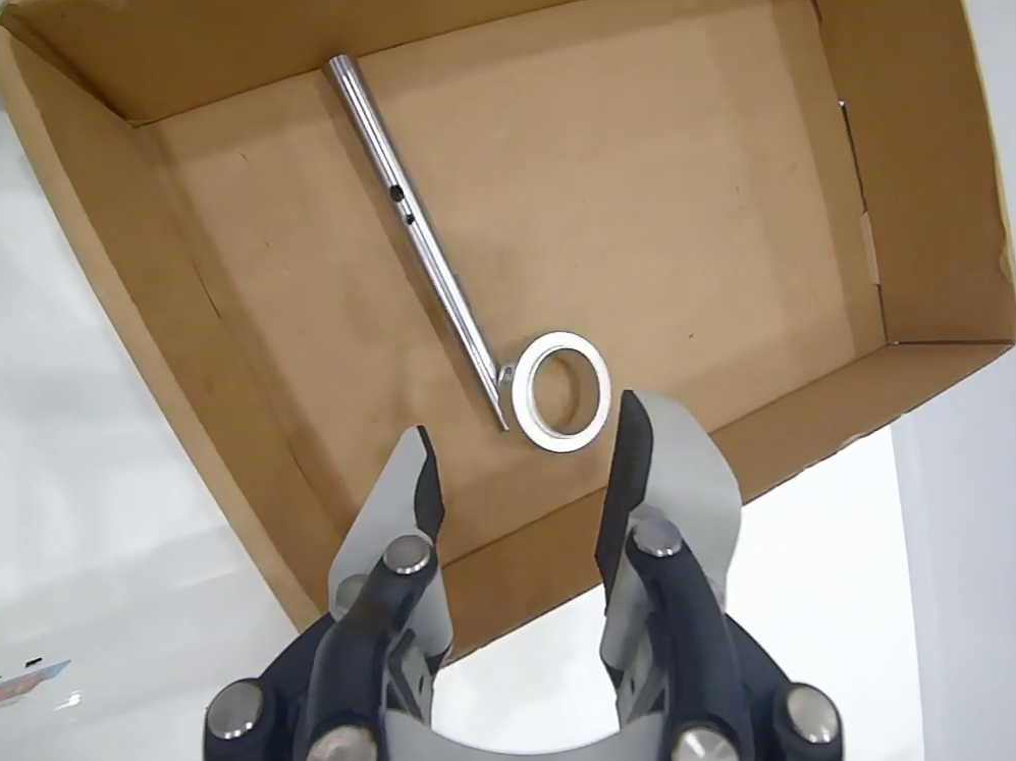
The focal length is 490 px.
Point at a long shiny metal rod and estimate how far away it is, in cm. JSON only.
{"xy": [342, 71], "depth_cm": 17.4}
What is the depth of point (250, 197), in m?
0.183
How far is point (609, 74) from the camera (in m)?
0.211
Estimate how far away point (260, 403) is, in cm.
18.7
